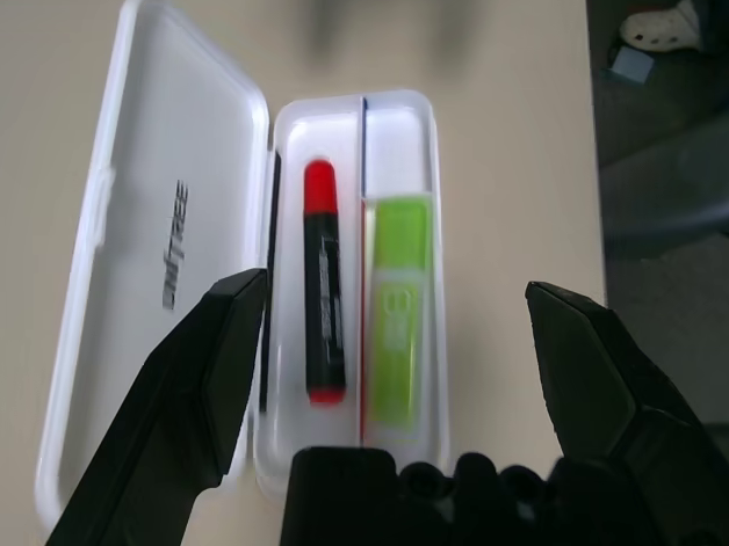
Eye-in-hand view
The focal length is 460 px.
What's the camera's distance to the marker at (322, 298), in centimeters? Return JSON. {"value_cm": 21.6}
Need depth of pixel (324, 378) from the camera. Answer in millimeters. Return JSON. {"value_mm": 205}
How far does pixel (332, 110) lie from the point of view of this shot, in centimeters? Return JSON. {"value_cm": 25.2}
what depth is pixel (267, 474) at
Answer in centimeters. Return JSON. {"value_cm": 20.9}
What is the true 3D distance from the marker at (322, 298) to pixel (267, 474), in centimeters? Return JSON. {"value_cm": 8.4}
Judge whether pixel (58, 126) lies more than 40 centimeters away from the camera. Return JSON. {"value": false}
